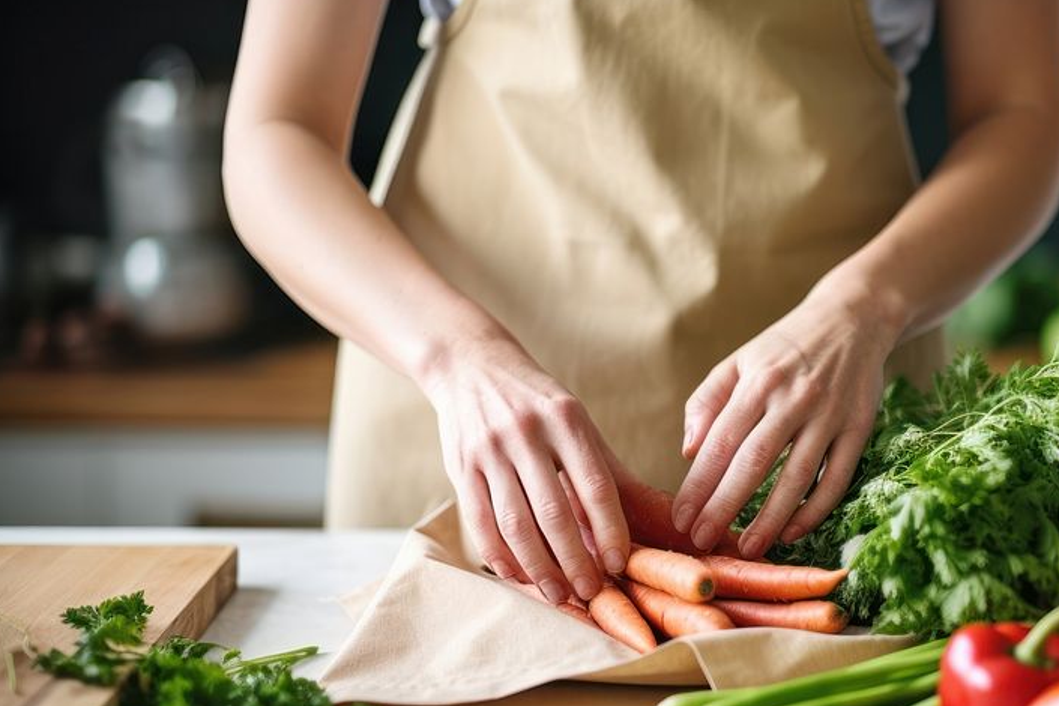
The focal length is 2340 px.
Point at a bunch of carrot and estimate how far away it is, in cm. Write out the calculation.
Position in the image: (706, 597)
Edges: (529, 594), (844, 576)
Apparent size = √((844 - 529)² + (594 - 576)²) = 316 px
True size ≈ 17.7 cm
Distance from the camera = focal length × true size / apparent size = 2340 × 17.7 / 316 = 131.1 cm
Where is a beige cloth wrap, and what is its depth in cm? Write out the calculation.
Position in the image: (532, 639)
Edges: (356, 625), (897, 648)
Apparent size = √((897 - 356)² + (648 - 625)²) = 541 px
True size ≈ 29.1 cm
Distance from the camera = focal length × true size / apparent size = 2340 × 29.1 / 541 = 125.9 cm
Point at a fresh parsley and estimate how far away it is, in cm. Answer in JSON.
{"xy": [1001, 499], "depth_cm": 123.2}
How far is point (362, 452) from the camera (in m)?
1.644
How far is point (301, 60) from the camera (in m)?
1.493
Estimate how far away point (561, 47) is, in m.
1.548
